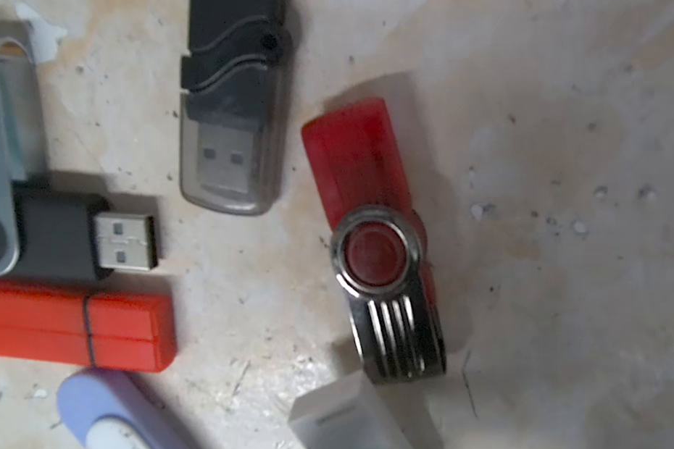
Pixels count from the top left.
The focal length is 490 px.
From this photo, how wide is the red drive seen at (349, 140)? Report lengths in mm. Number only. 19
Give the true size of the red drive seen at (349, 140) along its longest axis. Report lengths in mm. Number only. 54
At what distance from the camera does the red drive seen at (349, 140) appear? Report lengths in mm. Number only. 95
